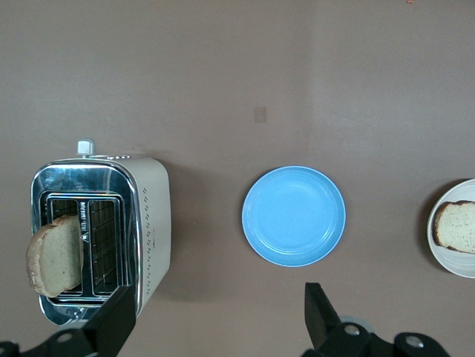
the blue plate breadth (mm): 197
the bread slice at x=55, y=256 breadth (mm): 75
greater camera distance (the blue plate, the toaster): blue plate
